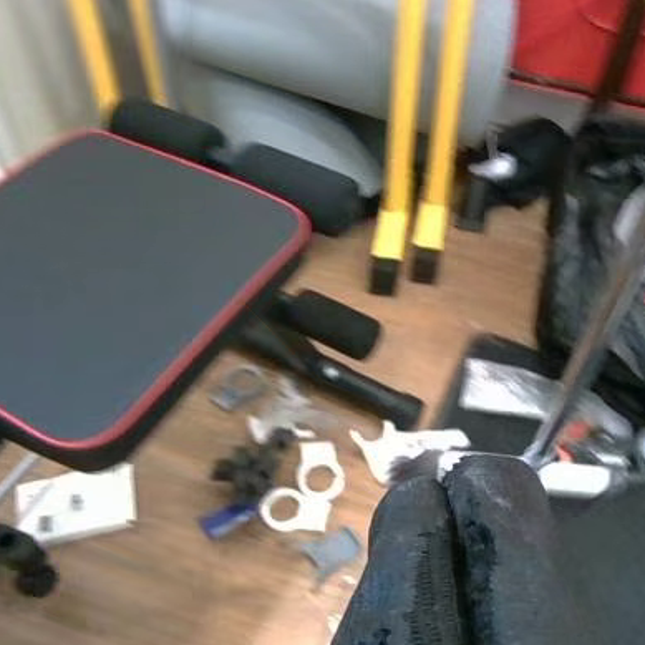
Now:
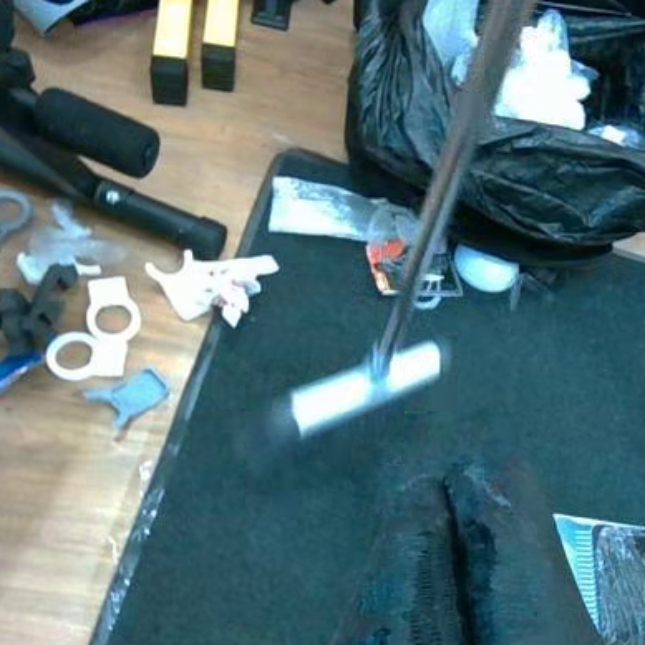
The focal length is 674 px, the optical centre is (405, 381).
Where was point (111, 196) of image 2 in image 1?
[330, 372]
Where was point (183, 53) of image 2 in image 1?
[398, 255]
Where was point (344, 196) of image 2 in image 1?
[531, 378]
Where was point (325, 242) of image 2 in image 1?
[513, 421]
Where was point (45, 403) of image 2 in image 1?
[256, 550]
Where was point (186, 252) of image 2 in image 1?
[386, 423]
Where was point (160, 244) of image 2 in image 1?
[365, 415]
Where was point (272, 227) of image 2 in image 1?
[464, 404]
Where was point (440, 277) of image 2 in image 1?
[624, 460]
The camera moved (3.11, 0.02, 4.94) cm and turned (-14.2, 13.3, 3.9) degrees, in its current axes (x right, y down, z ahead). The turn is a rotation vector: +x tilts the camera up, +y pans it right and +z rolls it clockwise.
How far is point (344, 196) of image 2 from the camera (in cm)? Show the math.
Same point in image 1: (531, 378)
Lens distortion: small
Without the rotation = (531, 378) rotated by (14.2, -13.3, -3.9) degrees = (368, 205)
Parallax in x = 368 - 344 = 24 px
Pixels from centre = 368 - 405 = -37 px
Depth = (focal length * move right - pixels from centre * move ahead) / parallax = (674 * 3.11 - (-37) * 4.94) / 24 = (2096.14 - (-182.78)) / 24 = 2278.92 / 24 = 95.0 cm
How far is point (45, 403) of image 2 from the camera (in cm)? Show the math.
Same point in image 1: (256, 550)
Lens distortion: small
Without the rotation = (256, 550) rotated by (14.2, -13.3, -3.9) degrees = (95, 401)
Parallax in x = 95 - 45 = 50 px
Pixels from centre = 95 - 405 = -310 px
Depth = (focal length * move right - pixels from centre * move ahead) / parallax = (674 * 3.11 - (-310) * 4.94) / 50 = (2096.14 - (-1531.4)) / 50 = 3627.54 / 50 = 72.6 cm
